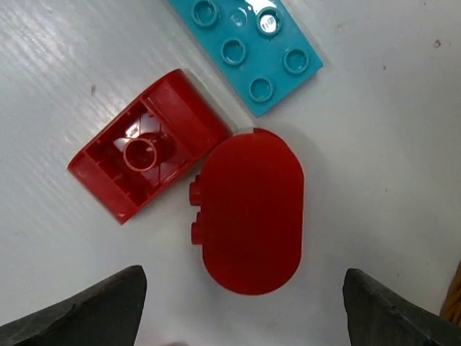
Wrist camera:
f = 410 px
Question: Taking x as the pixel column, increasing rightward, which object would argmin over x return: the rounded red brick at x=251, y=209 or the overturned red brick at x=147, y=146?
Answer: The overturned red brick.

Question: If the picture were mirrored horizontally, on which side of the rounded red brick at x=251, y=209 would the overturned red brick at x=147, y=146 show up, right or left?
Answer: Right.

